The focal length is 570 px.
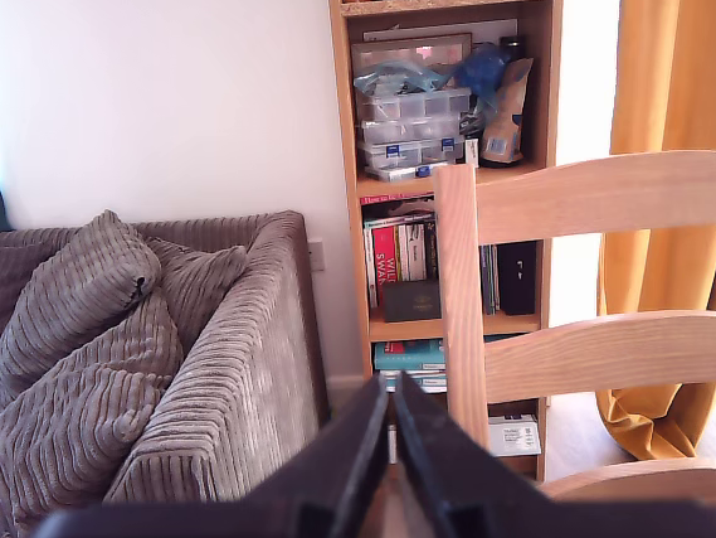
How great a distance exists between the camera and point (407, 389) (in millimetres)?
118

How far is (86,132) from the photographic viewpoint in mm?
1496

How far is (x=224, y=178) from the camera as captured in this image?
1523 millimetres

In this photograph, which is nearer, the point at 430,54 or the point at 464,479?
the point at 464,479

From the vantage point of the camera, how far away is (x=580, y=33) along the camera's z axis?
51.61 inches

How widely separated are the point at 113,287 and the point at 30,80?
69.1 centimetres

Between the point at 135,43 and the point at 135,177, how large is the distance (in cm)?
33.8

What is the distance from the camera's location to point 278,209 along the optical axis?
154.8cm

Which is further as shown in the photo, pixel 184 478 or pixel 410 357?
pixel 410 357

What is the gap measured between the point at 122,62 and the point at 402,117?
0.733m

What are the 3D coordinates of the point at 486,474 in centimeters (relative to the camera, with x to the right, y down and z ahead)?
(1.9, 3.0, 8.5)

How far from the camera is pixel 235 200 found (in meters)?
1.544

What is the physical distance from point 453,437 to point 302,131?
56.35 inches

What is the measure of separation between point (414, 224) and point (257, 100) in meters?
0.531

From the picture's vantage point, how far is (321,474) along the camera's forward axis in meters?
0.087

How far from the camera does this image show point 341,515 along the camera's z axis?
3.10 inches

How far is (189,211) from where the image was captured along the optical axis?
1560mm

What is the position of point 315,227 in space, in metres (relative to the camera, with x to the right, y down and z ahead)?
(-0.118, -0.115, 1.564)

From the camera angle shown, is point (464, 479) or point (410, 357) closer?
point (464, 479)

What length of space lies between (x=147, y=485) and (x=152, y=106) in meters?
1.034

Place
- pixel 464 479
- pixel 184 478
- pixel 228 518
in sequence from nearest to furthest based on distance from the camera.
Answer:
pixel 228 518
pixel 464 479
pixel 184 478

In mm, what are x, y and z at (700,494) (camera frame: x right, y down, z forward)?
(277, 183, 463)

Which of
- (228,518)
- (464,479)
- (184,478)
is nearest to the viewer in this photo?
(228,518)
